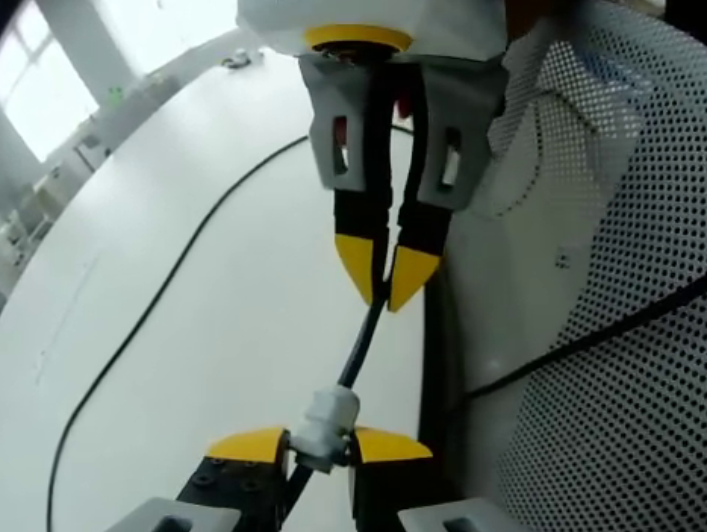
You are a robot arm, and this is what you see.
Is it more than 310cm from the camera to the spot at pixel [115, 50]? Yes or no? No
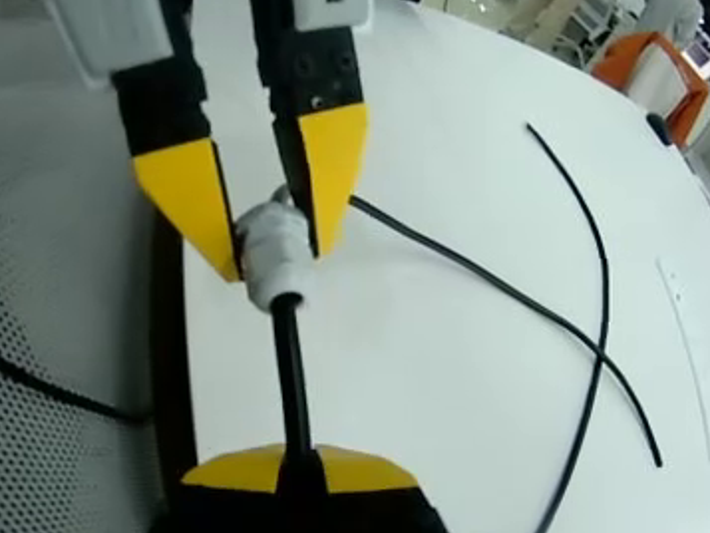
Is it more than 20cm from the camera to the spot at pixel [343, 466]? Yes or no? No
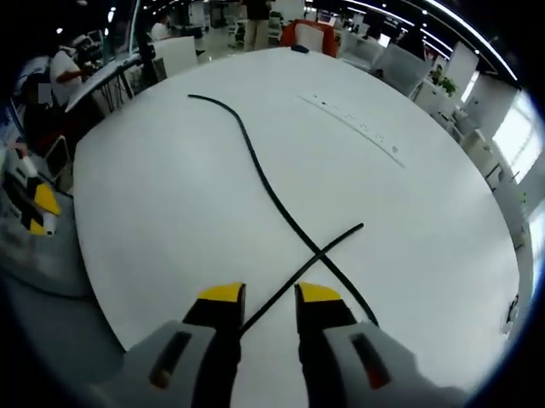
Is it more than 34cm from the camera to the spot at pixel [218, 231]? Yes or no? No
